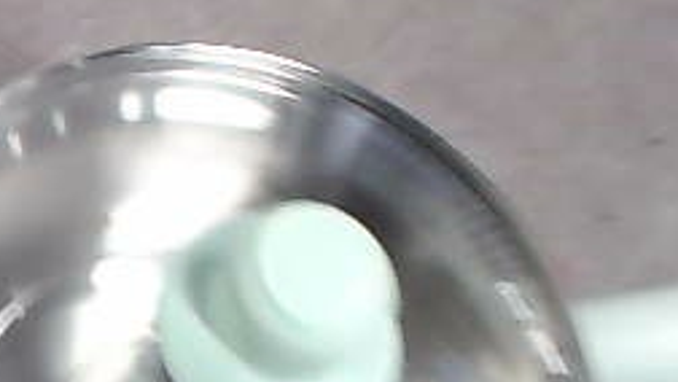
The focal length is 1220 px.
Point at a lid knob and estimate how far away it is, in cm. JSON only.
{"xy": [278, 321], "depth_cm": 21.7}
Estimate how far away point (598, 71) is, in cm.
53.6
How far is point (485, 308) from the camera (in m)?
0.29
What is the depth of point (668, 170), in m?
0.52
